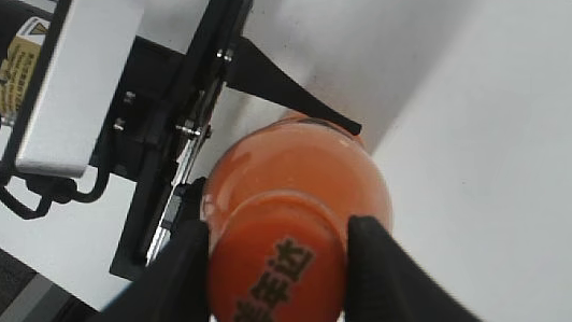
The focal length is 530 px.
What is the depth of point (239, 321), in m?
0.104
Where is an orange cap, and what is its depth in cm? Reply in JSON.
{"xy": [277, 260], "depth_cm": 10.3}
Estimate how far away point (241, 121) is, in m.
0.347
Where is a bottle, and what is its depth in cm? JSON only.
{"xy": [283, 193], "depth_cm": 11.6}
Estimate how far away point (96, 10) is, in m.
0.166
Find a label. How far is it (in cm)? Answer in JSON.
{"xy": [15, 72], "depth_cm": 22.9}
